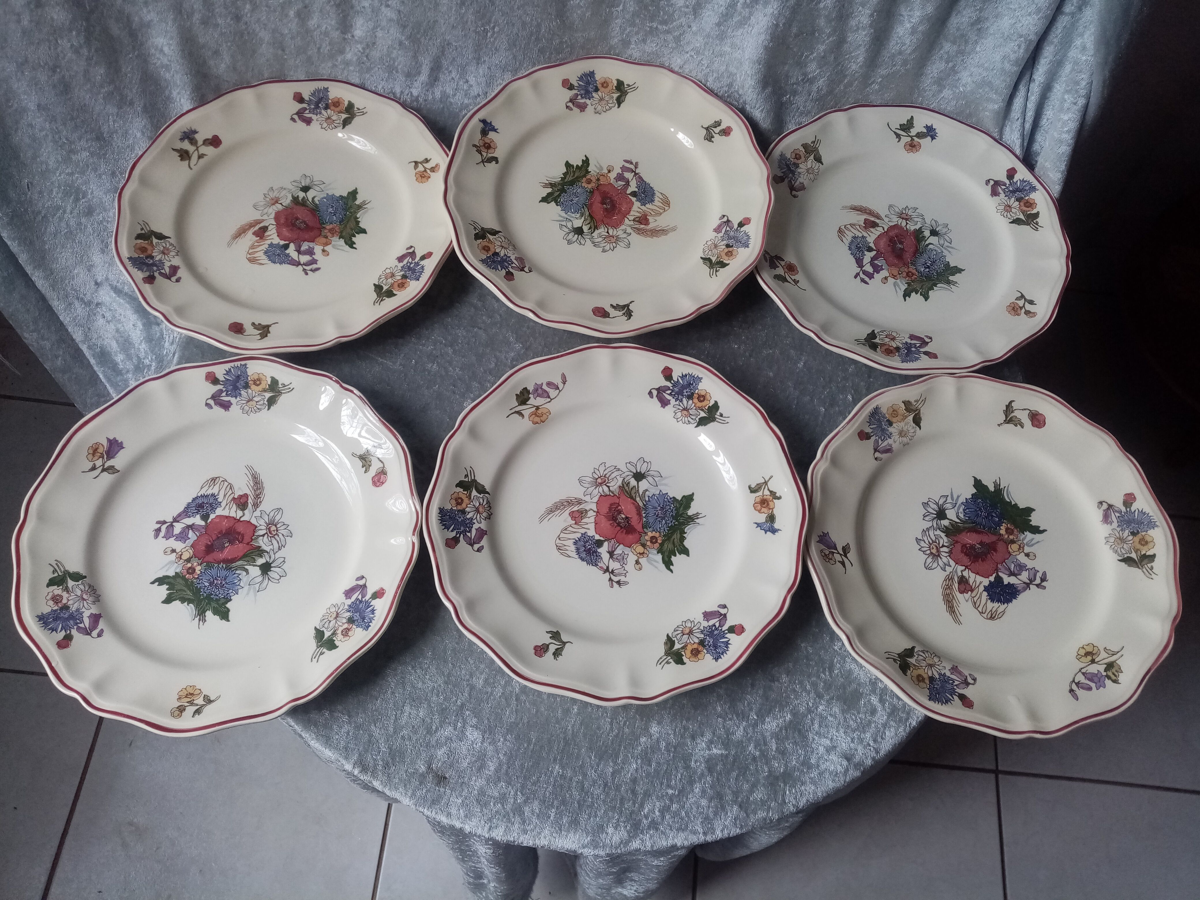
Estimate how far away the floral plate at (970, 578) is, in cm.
58.3
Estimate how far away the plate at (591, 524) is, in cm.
58.0
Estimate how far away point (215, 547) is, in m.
0.548
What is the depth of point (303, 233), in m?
0.635
